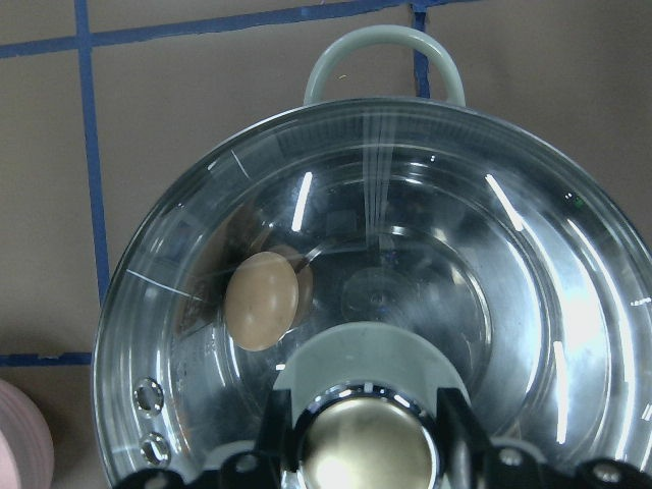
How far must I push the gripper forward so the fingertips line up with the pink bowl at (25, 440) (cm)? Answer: 14.3 centimetres
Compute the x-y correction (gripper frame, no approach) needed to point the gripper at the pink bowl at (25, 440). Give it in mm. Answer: left 212 millimetres and down 84 millimetres
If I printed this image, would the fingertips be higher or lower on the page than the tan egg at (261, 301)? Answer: lower
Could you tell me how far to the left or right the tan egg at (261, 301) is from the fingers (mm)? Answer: left 50 millimetres
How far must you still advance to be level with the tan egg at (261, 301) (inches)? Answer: 4.3 inches
